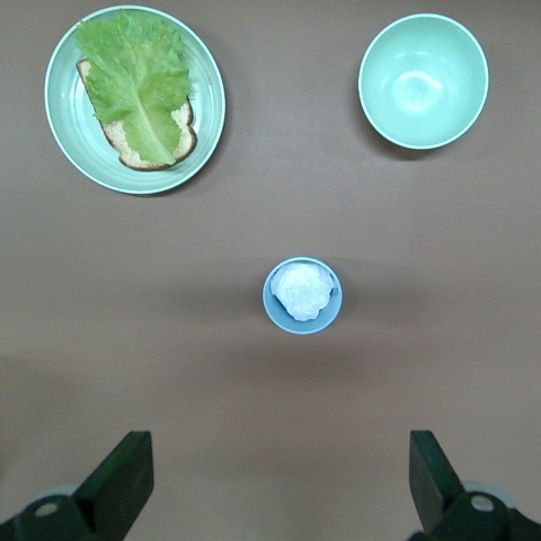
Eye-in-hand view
[request] Determine the left-right offset of the sky-blue cup @ (275, 309) from the fingertips. (in centimetres)
[reply] left by 2.9
[request] I'm the arm. In my wrist camera, how far is the white tissue @ (302, 286) above or below where I'm pointing, in centimetres?
[reply] up by 2.1
[request] Would the gripper still be short of the white tissue @ (302, 286) after advancing 22 centimetres in the direction it points?
[reply] Yes.
[request] Along the gripper's axis, how far is the sky-blue cup @ (275, 309) ahead of the jaws, in centimetres? Digits only.
[reply] 33.3
